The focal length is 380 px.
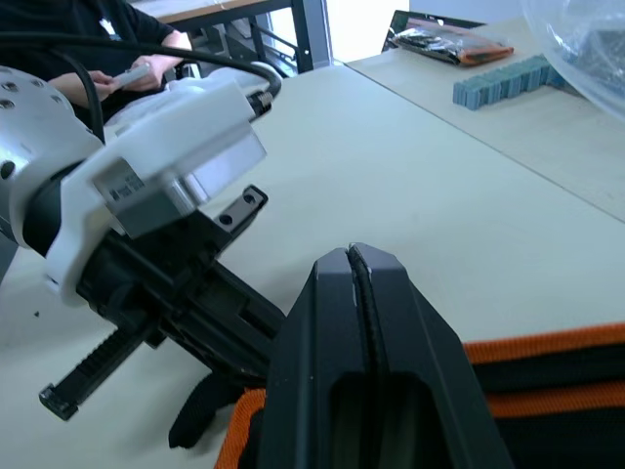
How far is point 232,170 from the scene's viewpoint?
0.12 metres

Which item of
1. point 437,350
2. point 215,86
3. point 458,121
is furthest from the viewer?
point 458,121

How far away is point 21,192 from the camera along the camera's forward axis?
0.481ft

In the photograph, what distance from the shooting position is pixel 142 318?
13.9 cm

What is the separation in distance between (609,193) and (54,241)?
31.0 centimetres

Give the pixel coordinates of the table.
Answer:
(337, 147)

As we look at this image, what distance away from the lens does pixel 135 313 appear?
0.14 meters

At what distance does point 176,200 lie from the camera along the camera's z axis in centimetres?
11.2

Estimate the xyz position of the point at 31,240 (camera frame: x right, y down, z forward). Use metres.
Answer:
(-0.111, 0.004, 0.152)

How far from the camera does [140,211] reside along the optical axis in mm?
118

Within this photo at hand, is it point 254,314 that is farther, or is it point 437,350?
point 254,314

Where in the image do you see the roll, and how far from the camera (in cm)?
[557, 392], 13.2 cm

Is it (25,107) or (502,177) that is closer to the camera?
(25,107)

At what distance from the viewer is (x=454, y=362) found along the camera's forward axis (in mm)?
62

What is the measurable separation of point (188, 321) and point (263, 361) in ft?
0.10

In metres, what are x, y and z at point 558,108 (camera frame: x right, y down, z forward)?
(0.231, -0.113, 0.356)

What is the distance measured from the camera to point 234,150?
0.12 meters

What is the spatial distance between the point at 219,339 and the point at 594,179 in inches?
10.63
